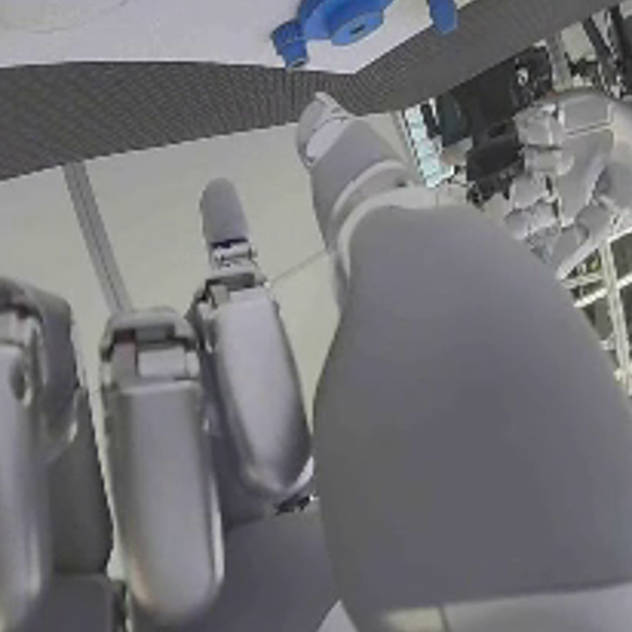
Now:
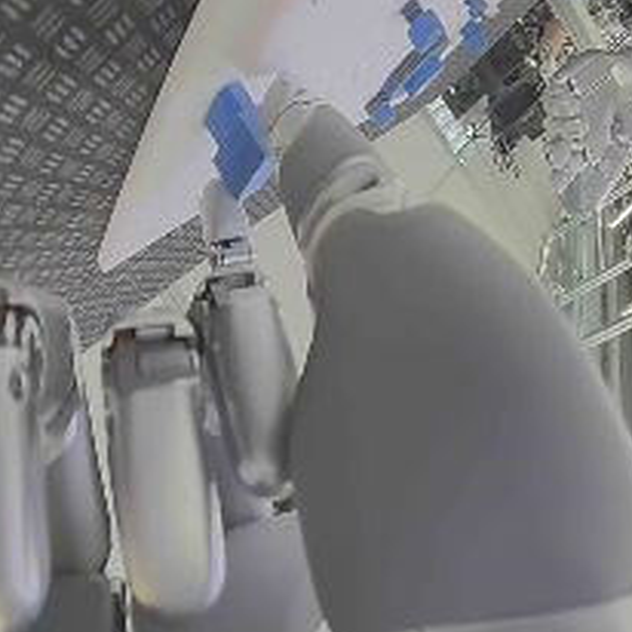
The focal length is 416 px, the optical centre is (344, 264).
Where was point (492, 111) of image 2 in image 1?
[471, 157]
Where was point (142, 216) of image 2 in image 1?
out of view
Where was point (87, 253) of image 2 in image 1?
out of view
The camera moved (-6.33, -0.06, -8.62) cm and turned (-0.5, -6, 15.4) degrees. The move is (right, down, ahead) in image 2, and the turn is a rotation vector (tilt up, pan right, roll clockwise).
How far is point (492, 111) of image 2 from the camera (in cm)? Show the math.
Same point in image 1: (471, 157)
Lens distortion: too large to triangulate
Estimated depth ≈ 196.0 cm
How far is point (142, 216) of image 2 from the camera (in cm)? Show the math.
Same point in image 1: out of view, so can't triangulate
Estimated depth ≈ 16.0 cm
